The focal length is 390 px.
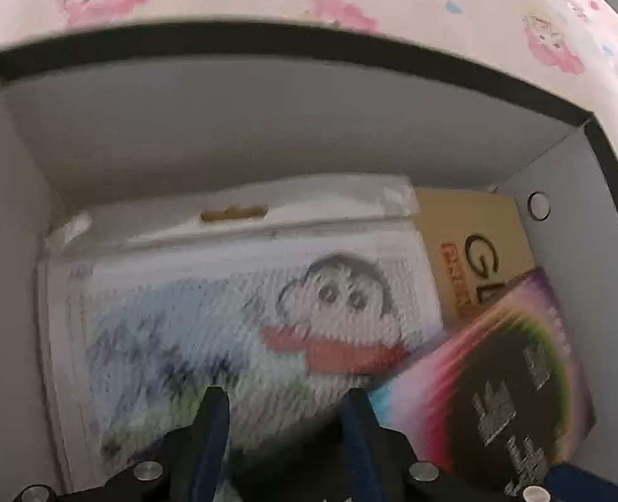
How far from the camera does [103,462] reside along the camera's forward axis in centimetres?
11.0

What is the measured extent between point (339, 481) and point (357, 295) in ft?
0.249

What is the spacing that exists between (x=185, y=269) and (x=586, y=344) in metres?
0.227

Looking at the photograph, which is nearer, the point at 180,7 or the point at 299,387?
the point at 299,387

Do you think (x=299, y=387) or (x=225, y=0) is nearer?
(x=299, y=387)

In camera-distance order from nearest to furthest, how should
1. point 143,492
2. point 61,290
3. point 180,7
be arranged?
point 143,492
point 61,290
point 180,7

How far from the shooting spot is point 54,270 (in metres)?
0.129

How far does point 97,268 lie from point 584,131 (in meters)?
0.266

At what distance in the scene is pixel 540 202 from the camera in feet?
0.714

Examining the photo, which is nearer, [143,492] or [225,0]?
[143,492]

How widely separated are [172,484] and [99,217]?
4.71 inches

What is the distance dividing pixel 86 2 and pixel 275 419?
0.292 metres

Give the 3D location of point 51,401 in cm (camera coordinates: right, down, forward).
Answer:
(-9.6, 5.3, 11.1)

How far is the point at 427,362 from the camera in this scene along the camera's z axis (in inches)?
5.56

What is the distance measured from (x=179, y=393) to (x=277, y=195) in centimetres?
9.4

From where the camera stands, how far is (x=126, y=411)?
12.0 centimetres

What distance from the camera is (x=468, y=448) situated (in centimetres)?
13.3

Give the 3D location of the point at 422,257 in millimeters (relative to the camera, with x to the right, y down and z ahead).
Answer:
(55, 2, 181)

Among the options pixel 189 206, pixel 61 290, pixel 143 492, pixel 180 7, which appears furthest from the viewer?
pixel 180 7

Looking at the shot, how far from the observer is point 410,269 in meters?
0.175

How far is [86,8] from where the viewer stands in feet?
0.648

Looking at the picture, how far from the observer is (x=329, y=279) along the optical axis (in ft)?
0.525

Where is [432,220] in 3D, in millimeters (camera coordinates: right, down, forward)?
(64, -17, 193)
